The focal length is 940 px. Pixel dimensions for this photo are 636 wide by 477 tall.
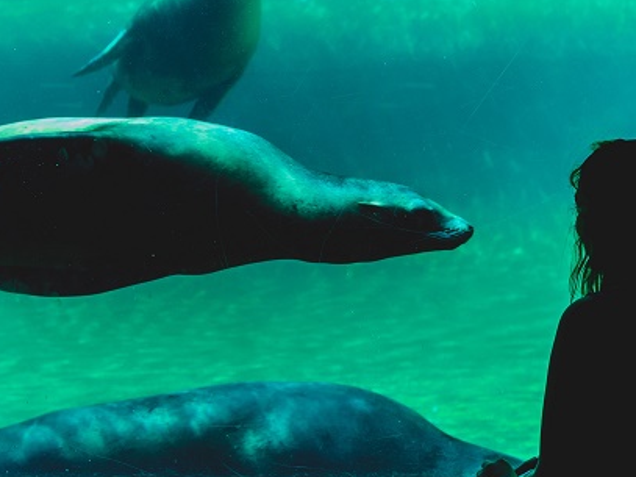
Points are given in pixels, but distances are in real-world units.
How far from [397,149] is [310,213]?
1818 centimetres

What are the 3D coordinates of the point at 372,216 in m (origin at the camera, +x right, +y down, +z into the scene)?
(0.20, -0.08, 3.43)

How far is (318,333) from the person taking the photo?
27.3 metres

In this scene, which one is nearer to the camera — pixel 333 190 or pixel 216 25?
pixel 333 190

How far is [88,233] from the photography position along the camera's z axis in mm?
3382

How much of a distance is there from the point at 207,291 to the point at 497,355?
7347 mm

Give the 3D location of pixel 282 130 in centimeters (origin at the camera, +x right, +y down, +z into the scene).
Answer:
(-28, -83, 724)

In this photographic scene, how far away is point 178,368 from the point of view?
1983cm

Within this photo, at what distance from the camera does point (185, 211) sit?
3.33 m

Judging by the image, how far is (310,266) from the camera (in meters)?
26.2

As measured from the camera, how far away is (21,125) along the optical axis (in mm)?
3456

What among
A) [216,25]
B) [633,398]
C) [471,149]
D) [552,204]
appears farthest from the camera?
[552,204]

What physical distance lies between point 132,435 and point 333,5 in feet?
51.7

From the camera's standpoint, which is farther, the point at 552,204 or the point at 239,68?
the point at 552,204

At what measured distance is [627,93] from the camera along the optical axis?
31.9 meters

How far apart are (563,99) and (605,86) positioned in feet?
4.71

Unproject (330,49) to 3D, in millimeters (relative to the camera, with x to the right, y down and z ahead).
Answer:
(335, -5078, 25192)

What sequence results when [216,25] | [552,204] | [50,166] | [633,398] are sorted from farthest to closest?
1. [552,204]
2. [216,25]
3. [50,166]
4. [633,398]

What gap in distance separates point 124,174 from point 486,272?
28.5 metres

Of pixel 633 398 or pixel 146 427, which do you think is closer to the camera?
pixel 633 398

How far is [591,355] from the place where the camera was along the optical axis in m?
1.52

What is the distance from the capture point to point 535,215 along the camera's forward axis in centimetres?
2481

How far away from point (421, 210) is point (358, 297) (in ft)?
80.8
